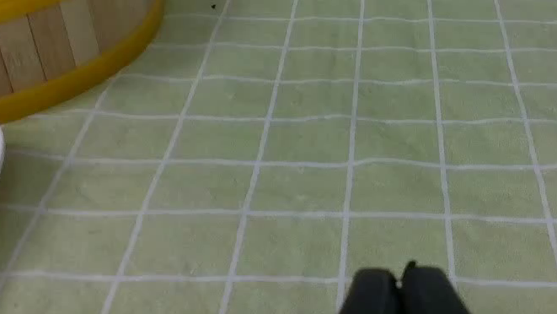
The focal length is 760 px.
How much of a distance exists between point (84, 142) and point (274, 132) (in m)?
0.099

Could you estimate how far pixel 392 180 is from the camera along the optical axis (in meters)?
0.375

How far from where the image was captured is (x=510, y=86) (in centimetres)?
43.5

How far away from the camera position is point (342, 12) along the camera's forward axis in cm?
52.0

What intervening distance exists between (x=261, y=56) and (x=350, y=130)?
9.7 centimetres

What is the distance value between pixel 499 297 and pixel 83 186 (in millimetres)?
206

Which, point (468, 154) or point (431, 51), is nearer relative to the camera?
point (468, 154)

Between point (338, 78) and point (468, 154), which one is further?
point (338, 78)

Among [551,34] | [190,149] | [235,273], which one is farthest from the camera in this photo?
[551,34]

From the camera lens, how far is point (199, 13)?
1.741 feet

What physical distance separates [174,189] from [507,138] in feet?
0.571

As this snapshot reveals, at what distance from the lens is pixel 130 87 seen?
0.458 meters

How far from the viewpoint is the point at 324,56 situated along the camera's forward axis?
0.475m

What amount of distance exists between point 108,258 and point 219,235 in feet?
0.158

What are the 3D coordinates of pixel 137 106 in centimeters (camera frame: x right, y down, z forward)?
(-7.8, -2.8, 44.3)

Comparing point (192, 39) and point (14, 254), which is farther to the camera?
point (192, 39)

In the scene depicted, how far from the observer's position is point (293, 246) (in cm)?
34.5

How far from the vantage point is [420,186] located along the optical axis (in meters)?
0.370

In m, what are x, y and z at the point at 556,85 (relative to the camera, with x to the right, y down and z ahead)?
(0.163, -0.042, 0.432)

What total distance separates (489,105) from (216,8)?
0.210 meters

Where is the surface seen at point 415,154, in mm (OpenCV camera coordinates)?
(71, -1, 389)

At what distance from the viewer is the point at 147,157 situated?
405 millimetres

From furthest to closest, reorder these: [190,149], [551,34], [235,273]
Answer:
[551,34], [190,149], [235,273]
